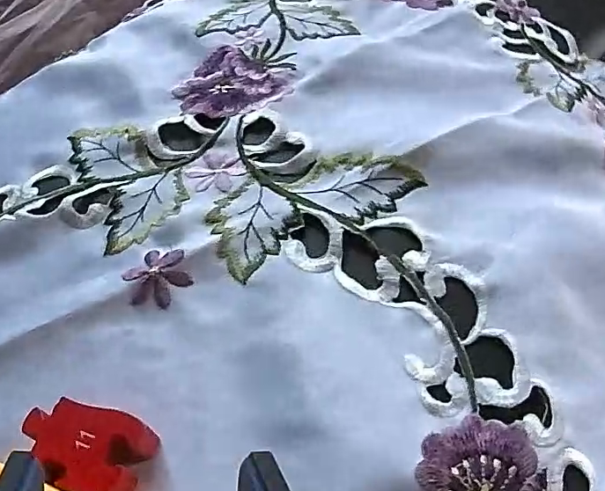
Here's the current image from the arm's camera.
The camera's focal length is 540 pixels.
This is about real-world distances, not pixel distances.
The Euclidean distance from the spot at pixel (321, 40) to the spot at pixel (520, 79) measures 0.111 m.
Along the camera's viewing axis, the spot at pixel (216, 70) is 0.284 m out.
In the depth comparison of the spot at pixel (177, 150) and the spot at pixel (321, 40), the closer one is the spot at pixel (177, 150).
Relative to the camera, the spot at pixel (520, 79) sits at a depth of 0.262 m.
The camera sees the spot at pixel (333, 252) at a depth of 0.209 m.
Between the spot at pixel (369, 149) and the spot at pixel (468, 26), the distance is 0.124 m.
